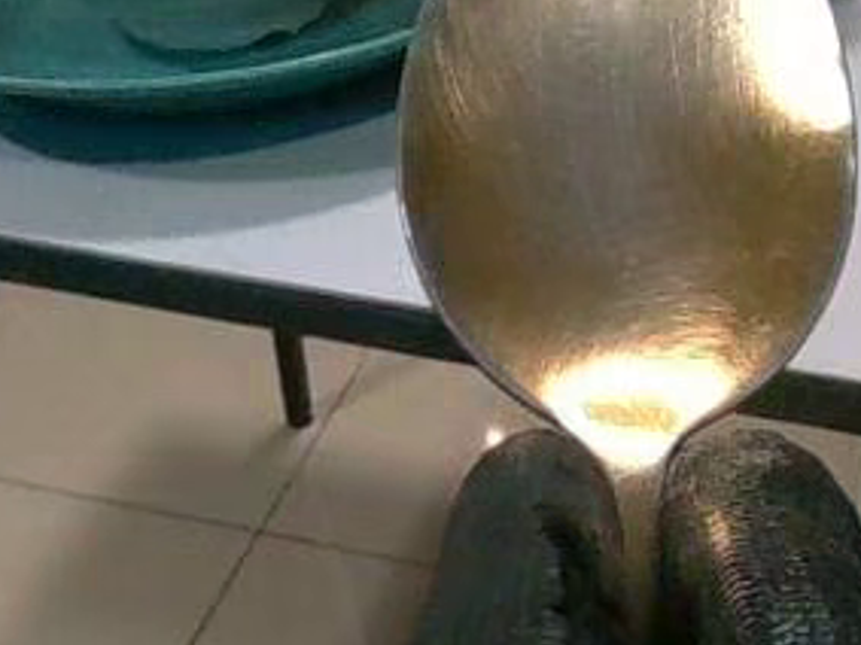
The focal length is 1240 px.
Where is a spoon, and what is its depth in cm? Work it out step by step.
Pixel: (625, 95)
Edges: (405, 76), (822, 303)
Size in pixels = sqrt((822 - 405)**2 + (303 - 76)**2) = 475 px
Actual size ~ 4.3 cm
Depth = focal length * actual size / size in pixels = 1240 * 4.3 / 475 = 11.2 cm
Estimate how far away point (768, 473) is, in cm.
9.2
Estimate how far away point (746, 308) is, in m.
0.11
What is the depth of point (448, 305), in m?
0.11
